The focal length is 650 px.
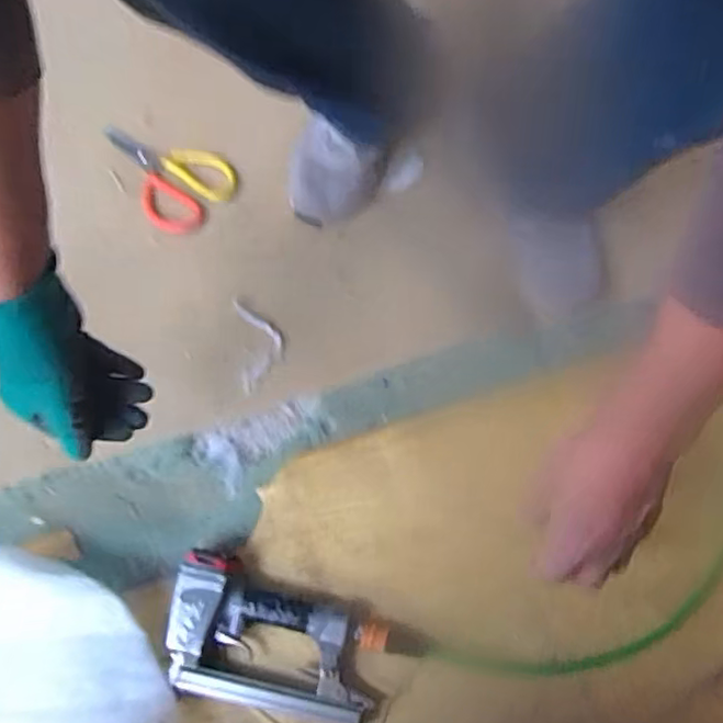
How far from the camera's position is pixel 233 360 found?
2.459 ft

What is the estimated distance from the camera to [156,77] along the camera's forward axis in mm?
839

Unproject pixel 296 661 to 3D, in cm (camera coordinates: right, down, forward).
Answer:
(-6.2, 28.6, 60.9)

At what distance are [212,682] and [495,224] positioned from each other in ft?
1.780

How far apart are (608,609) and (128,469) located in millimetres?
514

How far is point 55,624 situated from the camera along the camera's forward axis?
23.85 inches

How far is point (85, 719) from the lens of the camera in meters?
0.568

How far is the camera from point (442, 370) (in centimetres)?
71.1

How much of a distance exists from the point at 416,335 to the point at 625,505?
0.352 meters

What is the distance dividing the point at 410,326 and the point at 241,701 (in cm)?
41.1

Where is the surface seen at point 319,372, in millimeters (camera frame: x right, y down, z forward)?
(-44, 13, 716)

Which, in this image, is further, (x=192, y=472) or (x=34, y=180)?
(x=192, y=472)

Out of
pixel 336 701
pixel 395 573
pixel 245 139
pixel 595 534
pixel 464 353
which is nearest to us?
pixel 595 534

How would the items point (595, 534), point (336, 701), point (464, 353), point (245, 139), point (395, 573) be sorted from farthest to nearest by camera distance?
point (245, 139), point (464, 353), point (395, 573), point (336, 701), point (595, 534)

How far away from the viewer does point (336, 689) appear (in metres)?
0.584

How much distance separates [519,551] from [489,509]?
5.3 centimetres

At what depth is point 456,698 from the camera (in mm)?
601

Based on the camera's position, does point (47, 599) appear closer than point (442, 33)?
Yes

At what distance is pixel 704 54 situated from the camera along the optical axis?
0.419 meters

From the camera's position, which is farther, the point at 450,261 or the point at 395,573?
the point at 450,261

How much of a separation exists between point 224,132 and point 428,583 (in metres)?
0.611

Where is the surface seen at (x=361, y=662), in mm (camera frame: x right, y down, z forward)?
(0, 284, 597)

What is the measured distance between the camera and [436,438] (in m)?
0.697
